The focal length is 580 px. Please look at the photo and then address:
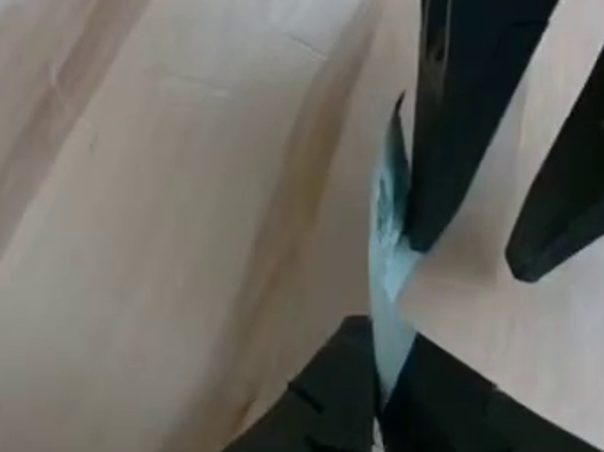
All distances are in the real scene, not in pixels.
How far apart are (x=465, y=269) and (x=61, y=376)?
83mm

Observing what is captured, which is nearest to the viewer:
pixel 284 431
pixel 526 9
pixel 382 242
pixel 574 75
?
pixel 284 431

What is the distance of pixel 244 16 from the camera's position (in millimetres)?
117

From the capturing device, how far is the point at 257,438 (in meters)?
0.061

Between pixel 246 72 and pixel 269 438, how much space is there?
74mm

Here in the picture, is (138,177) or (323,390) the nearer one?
(323,390)

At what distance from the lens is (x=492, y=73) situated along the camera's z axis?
0.101 metres

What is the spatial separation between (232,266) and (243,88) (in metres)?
0.035

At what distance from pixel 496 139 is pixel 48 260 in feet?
0.348

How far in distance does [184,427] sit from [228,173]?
0.044 metres

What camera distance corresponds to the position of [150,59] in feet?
0.345

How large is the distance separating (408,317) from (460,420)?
0.048 meters

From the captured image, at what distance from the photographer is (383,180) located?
12.2 cm

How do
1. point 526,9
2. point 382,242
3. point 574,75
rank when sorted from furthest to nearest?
point 574,75
point 382,242
point 526,9

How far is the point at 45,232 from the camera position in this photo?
0.286 ft

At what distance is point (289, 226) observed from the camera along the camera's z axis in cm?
10.6

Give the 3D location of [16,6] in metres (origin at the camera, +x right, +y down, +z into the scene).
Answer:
(-0.047, -0.036, 0.097)

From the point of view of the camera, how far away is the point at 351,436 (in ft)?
0.202

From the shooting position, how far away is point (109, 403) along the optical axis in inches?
3.30

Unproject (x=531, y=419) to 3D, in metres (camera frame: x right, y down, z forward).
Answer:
(0.027, 0.022, 0.065)

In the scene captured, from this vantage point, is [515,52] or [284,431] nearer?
[284,431]

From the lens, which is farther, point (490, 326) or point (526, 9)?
point (490, 326)

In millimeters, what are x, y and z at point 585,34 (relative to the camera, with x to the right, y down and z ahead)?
(86, -58, 173)
